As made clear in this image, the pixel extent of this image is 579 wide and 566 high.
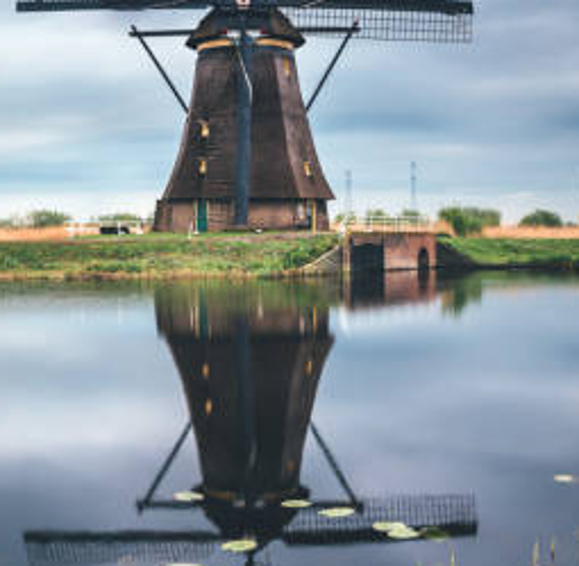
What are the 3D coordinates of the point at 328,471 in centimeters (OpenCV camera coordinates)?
(28, 154, 695)

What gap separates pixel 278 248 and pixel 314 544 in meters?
21.7

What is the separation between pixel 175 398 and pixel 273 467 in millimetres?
2794

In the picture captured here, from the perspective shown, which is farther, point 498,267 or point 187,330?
point 498,267

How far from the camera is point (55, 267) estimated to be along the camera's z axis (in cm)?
2647

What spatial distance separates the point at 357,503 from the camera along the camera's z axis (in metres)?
6.20

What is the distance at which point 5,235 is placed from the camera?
32.2 m

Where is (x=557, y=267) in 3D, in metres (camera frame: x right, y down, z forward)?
(12.43, -0.88, 41.28)

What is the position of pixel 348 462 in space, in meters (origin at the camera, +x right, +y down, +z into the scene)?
(0.46, 1.54, 7.34)

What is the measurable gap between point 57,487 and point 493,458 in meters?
3.88

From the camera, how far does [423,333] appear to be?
643 inches

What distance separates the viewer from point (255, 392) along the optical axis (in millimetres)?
9911

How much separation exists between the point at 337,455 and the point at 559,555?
246cm

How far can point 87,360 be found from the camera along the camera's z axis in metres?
11.9

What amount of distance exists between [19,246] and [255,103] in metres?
10.3

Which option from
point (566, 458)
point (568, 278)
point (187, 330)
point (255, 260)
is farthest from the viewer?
point (568, 278)

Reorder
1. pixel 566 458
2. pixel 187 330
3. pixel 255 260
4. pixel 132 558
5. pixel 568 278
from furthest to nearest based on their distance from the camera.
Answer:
1. pixel 568 278
2. pixel 255 260
3. pixel 187 330
4. pixel 566 458
5. pixel 132 558

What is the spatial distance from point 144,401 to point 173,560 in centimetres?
459

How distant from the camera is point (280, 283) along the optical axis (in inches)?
986

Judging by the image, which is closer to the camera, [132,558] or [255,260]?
[132,558]

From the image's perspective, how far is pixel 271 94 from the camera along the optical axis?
28.3m

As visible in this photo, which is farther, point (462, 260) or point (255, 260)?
point (462, 260)

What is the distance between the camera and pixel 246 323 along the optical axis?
15.7 metres
